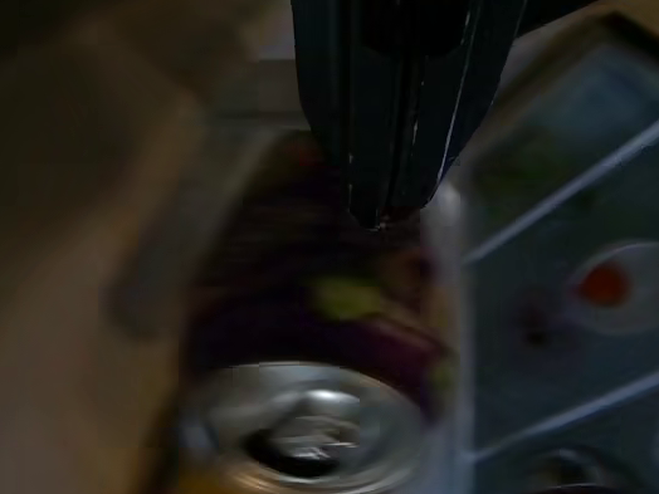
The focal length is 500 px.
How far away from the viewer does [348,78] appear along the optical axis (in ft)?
0.239

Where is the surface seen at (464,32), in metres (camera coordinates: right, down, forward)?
(0.018, -0.029, 0.068)

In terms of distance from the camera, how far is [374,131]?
0.080 m

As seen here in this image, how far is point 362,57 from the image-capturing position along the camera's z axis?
70mm

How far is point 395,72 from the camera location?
0.071 m

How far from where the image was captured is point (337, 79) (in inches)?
2.90

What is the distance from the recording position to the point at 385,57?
0.070 meters

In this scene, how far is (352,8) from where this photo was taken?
67mm

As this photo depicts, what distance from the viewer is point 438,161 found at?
85 mm

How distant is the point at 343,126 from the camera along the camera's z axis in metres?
0.079
